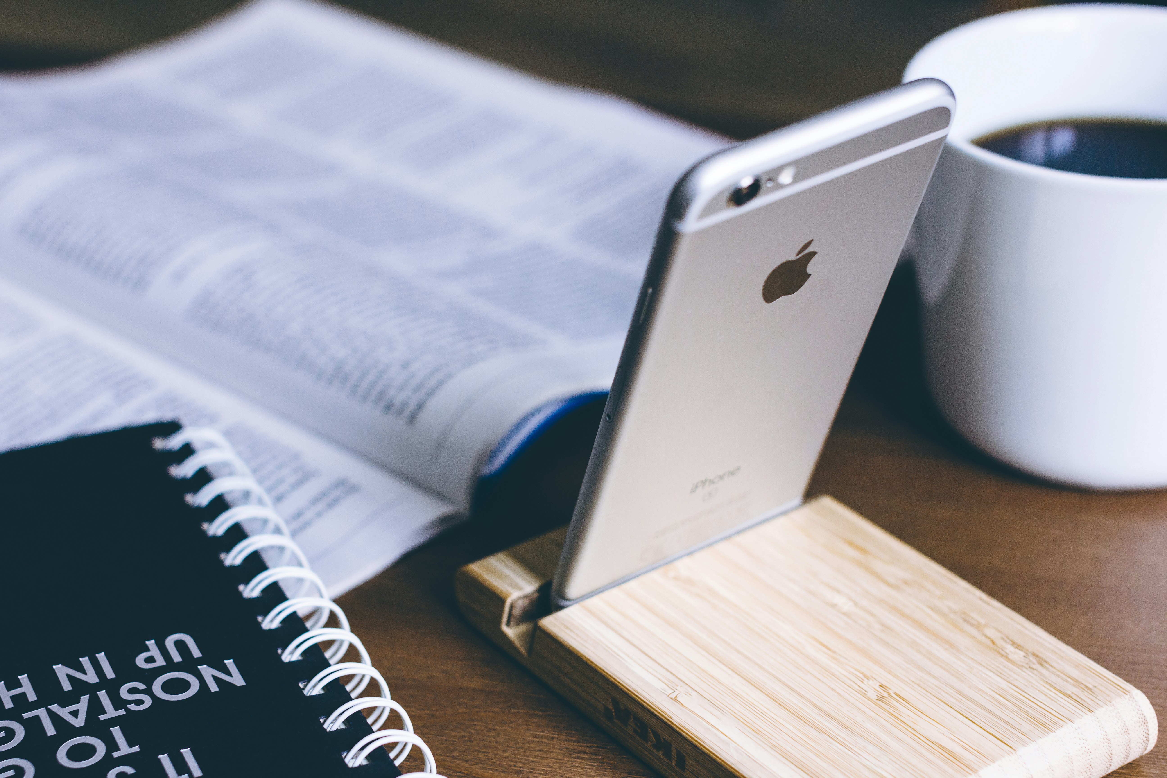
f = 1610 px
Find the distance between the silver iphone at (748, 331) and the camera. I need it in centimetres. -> The depth is 35.9 centimetres.
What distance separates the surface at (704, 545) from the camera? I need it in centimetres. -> I'd estimate 41.0 centimetres.
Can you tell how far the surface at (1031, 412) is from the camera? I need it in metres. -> Roughly 0.442 metres.
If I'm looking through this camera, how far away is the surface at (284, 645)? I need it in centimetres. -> I'd say 36.1 centimetres.
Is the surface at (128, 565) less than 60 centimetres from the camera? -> Yes
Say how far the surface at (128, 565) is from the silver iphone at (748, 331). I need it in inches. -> 6.1 inches
